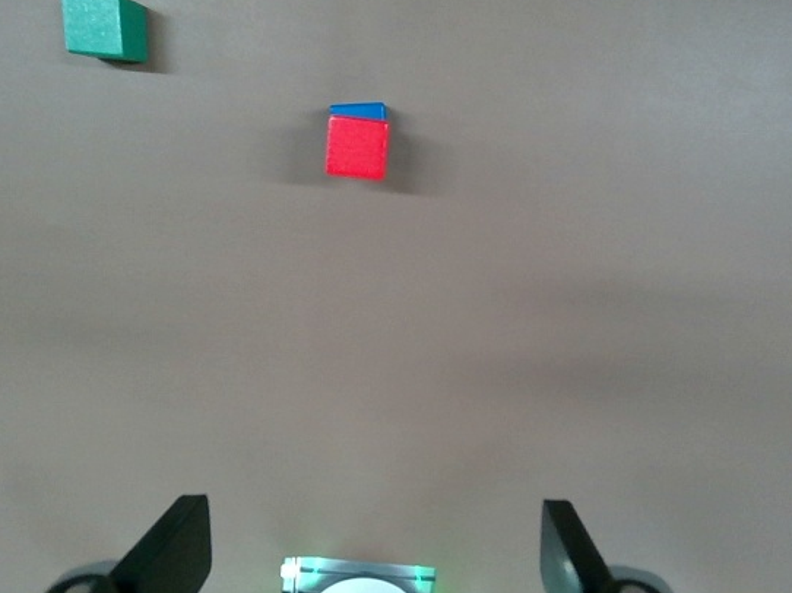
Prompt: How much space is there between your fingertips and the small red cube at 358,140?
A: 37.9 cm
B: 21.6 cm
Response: A

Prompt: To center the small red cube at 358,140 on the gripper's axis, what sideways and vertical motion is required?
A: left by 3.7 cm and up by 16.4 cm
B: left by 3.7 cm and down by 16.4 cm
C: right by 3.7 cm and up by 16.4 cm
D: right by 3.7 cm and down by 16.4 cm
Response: A

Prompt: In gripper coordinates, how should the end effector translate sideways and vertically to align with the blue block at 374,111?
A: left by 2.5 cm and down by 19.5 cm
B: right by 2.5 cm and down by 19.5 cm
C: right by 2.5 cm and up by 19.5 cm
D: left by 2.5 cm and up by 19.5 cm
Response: D

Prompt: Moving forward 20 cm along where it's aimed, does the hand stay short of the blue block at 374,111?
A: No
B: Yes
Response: B

